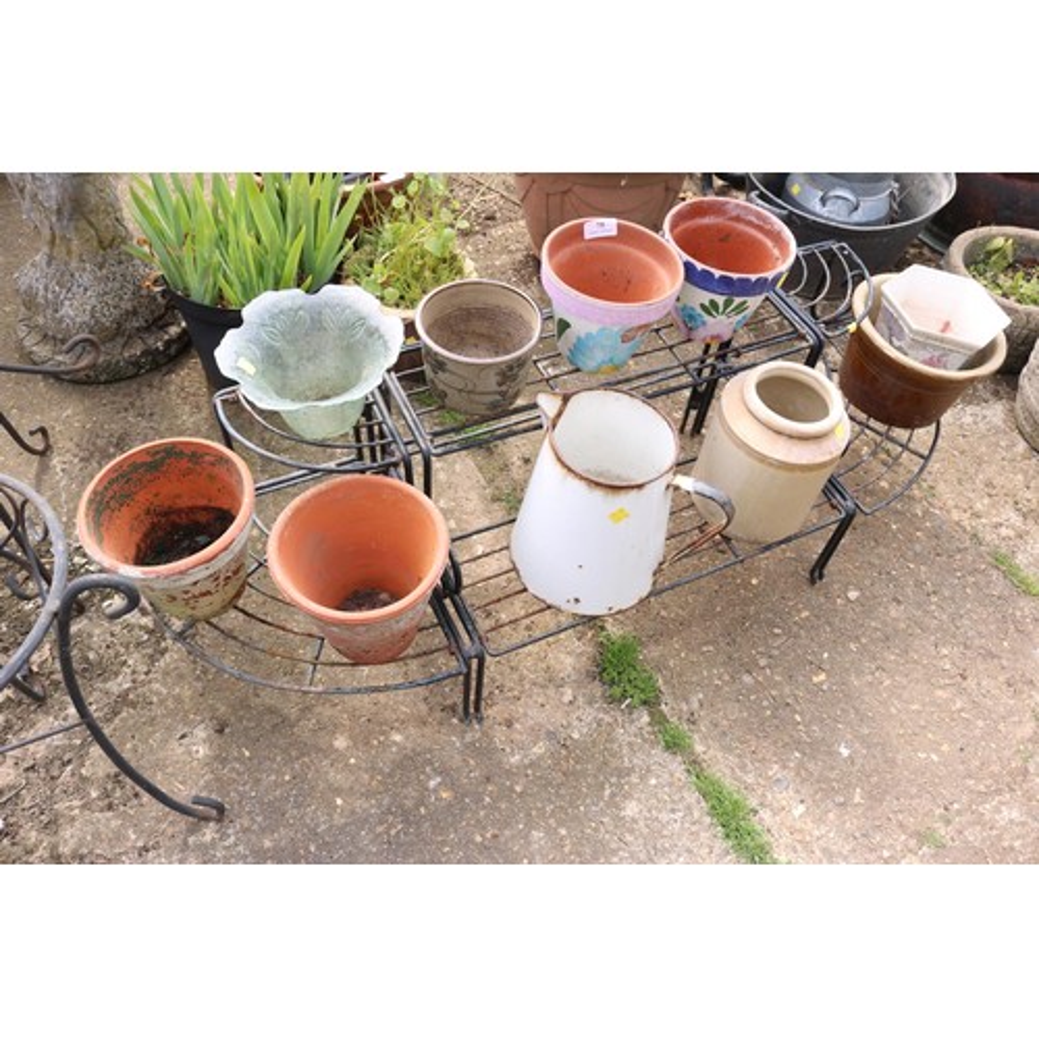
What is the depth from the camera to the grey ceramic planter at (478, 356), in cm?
155.9
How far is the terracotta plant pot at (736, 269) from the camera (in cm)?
170.2
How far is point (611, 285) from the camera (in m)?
1.590
